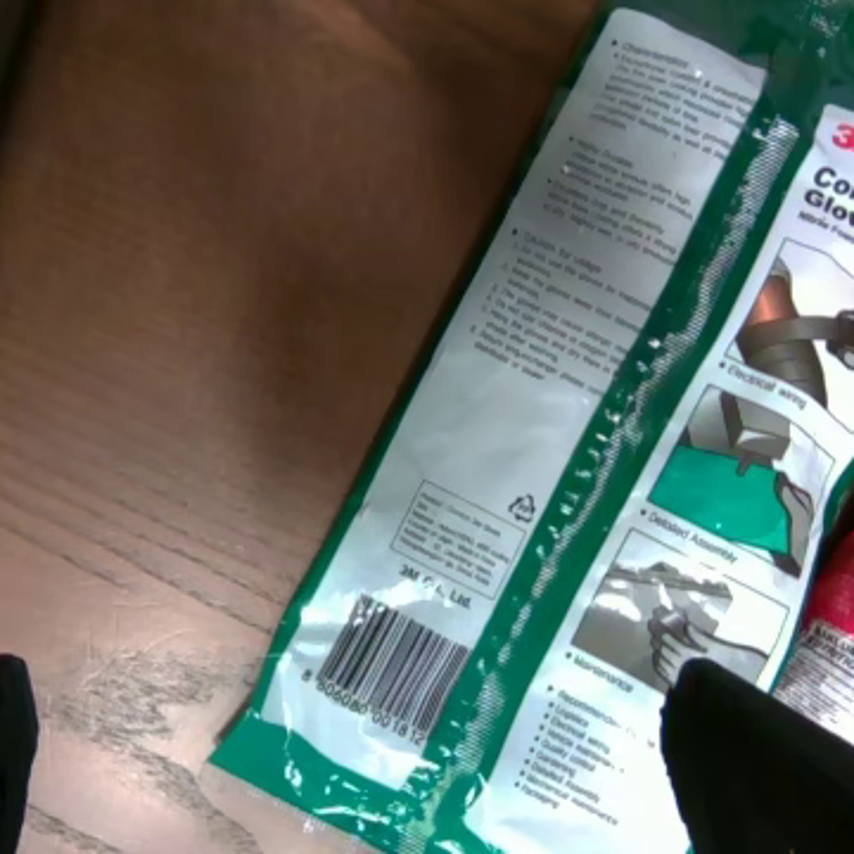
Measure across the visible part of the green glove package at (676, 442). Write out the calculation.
Real size ≈ 12.7 cm
Endpoints: (443, 324), (830, 521)
Size in pixels = √((830 − 443)² + (521 − 324)²) = 434 px
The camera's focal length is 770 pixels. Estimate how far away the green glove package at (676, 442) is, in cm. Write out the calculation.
Distance = focal length × real size / size in pixels = 770 × 12.7 / 434 = 22.5 cm
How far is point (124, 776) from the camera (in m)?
0.232
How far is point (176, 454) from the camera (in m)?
0.233
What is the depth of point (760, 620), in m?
0.219
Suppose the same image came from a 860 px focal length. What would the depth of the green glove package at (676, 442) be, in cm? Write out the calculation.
Distance = focal length × real size / size in pixels = 860 × 12.7 / 434 = 25.2 cm
